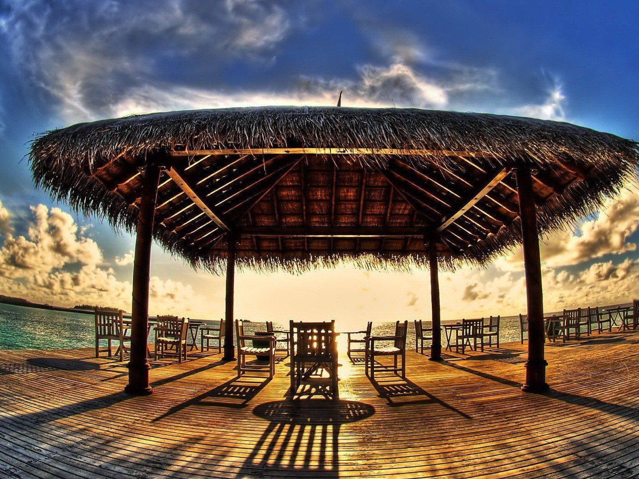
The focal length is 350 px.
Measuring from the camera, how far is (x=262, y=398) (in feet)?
15.4

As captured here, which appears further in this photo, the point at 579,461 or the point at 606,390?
the point at 606,390

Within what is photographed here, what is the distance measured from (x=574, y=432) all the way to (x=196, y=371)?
584cm

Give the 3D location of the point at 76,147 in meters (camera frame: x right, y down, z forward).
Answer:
(-3.33, -1.26, 4.81)

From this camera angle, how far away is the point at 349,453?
9.20 ft

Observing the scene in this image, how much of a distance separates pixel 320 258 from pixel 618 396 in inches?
287

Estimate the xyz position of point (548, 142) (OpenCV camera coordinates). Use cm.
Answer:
(317, -134, 471)

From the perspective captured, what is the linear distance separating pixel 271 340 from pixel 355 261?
5.19m

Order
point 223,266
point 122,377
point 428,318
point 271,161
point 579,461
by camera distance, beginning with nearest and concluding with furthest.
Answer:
point 579,461 → point 122,377 → point 271,161 → point 223,266 → point 428,318

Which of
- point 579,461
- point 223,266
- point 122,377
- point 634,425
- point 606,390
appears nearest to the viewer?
point 579,461

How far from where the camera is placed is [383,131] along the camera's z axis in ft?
15.7

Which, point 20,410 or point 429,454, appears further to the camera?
point 20,410

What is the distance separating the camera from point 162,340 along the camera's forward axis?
314 inches

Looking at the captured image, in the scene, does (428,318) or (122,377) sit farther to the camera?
(428,318)

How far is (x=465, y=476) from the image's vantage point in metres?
2.39

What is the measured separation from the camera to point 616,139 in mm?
4901

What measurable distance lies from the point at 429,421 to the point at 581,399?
2183mm

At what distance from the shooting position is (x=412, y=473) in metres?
2.46

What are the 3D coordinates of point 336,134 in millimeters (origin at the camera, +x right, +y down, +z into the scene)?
(241, -1457, 4764)

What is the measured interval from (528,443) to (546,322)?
1122 centimetres

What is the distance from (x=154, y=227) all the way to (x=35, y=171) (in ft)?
8.46

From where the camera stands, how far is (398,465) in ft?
8.53

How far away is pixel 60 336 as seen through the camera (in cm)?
2844
